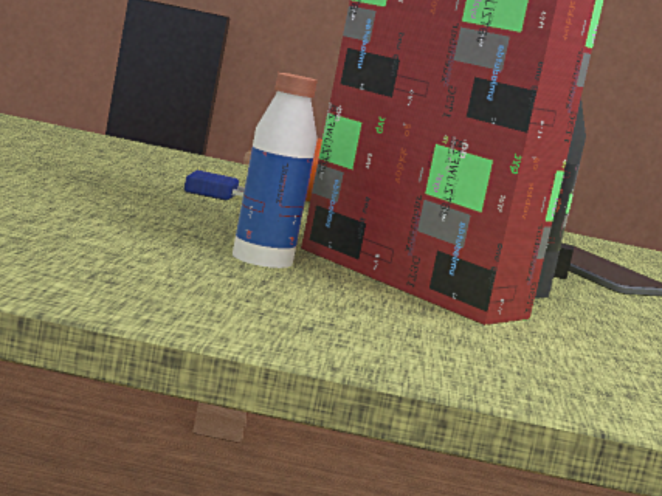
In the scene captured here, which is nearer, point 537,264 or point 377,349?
point 377,349

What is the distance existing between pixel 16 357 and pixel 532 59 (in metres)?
0.383

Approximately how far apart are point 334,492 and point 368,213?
1.597m

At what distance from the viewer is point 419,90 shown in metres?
0.780

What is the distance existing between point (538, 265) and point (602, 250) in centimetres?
41.6

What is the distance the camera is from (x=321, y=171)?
853mm

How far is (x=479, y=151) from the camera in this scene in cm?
74.2

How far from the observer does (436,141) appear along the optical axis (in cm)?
77.0

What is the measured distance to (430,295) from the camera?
2.549ft

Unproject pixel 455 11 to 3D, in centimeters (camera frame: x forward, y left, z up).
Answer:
(75.5, -9.1, 17.4)

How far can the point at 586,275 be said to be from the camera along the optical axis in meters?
0.978

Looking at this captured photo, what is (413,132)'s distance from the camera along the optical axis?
78.5 centimetres

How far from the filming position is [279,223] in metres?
0.784

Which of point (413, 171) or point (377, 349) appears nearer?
point (377, 349)

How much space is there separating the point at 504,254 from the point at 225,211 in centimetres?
31.8

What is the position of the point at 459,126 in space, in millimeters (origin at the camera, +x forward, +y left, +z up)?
(754, -94, 89)
